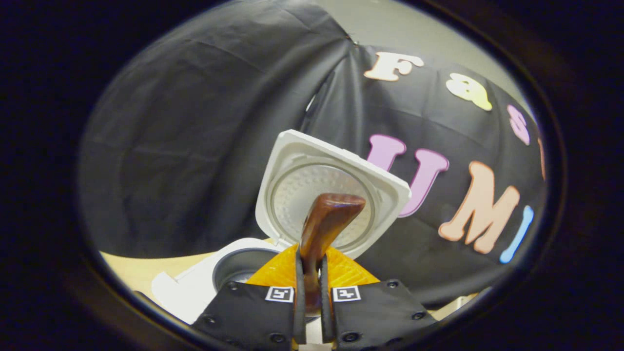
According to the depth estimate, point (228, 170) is 48.5 centimetres from the camera.
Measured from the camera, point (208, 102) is 29.9 centimetres away.
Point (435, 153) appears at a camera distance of 42.4 centimetres.
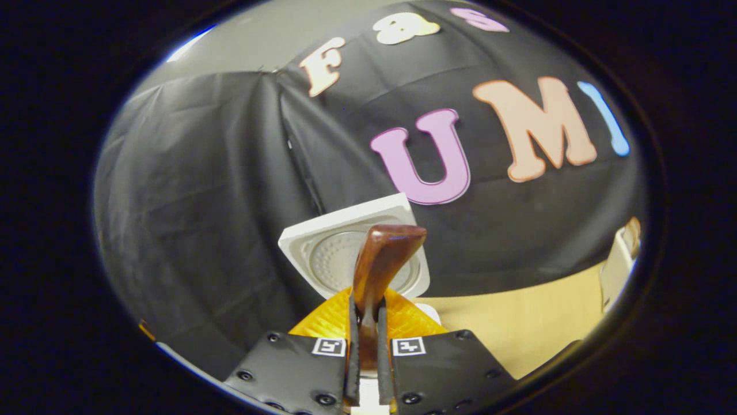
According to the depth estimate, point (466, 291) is 57.7 centimetres from the camera.
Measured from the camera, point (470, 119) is 38.2 centimetres away.
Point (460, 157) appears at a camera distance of 44.4 centimetres.
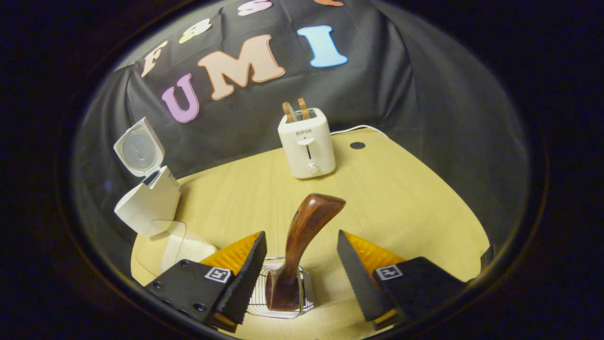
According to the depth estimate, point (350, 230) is 26.3 centimetres from the camera.
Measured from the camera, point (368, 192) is 33.1 centimetres away.
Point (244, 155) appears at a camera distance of 77.0 centimetres.
